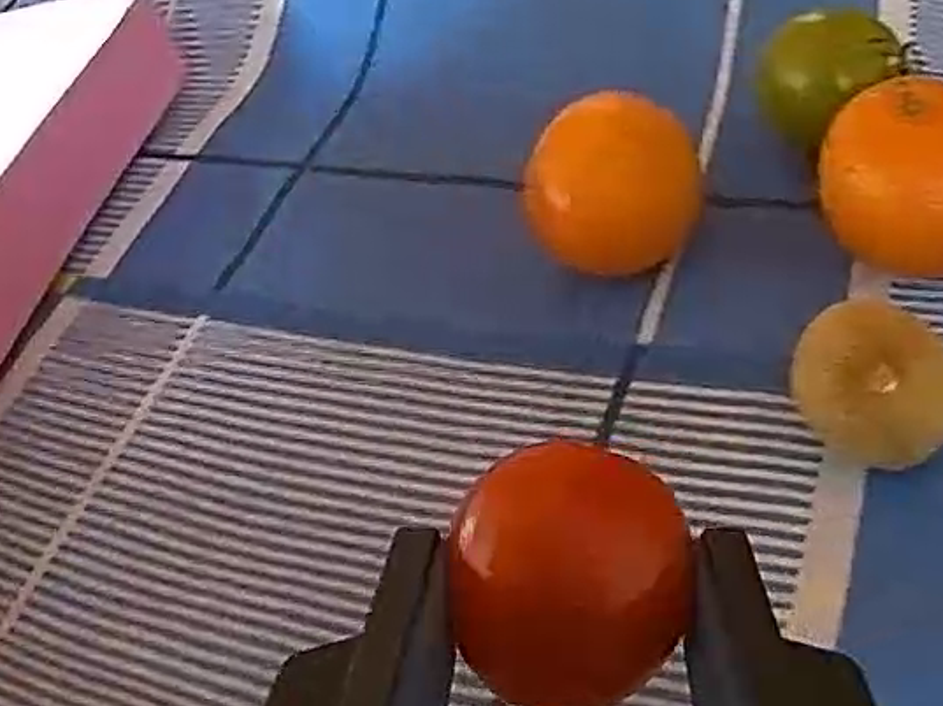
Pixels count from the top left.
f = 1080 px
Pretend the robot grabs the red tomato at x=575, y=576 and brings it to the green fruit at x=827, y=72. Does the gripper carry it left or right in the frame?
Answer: right
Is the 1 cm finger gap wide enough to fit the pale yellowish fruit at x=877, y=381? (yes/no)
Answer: no
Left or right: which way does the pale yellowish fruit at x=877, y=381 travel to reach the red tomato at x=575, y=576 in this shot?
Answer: left
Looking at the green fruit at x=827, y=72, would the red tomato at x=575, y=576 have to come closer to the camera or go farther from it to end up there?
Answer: farther
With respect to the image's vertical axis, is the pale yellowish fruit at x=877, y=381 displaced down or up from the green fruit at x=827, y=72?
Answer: down
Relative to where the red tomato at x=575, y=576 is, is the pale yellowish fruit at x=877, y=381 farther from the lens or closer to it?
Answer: farther
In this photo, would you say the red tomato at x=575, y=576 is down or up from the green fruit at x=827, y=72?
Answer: down
